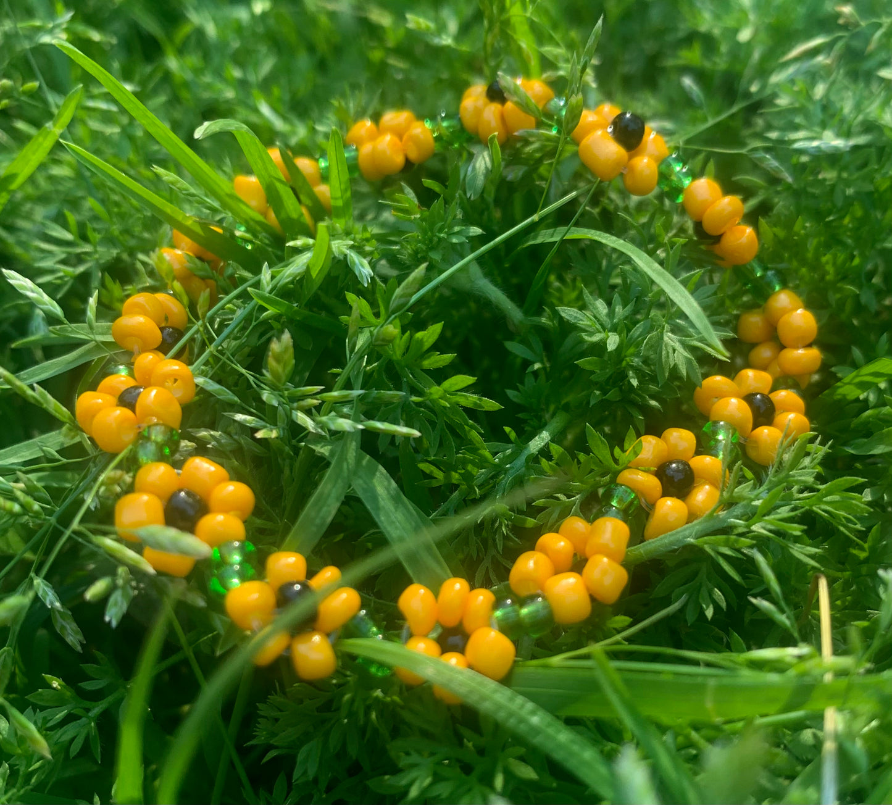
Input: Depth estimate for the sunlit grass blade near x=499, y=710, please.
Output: 92 millimeters
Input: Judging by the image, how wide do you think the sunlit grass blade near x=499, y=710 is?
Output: 4 millimeters
